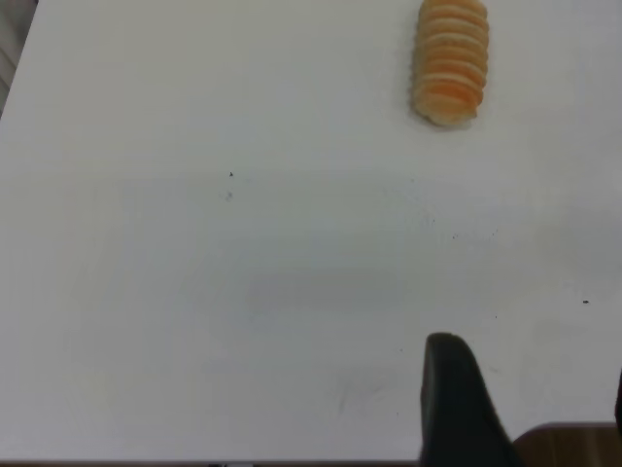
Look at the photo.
What's the distance to the bread @ (451, 61) from the camera position? [inches] -> 20.2 inches
Calculate the distance from the spot at (587, 148) to the spot at (247, 380). [inches] -> 13.7 inches
What's the depth to the spot at (492, 331)? [inches] -> 17.5 inches
How far is the spot at (65, 106) from where the picture was taken? [inches] -> 21.7 inches
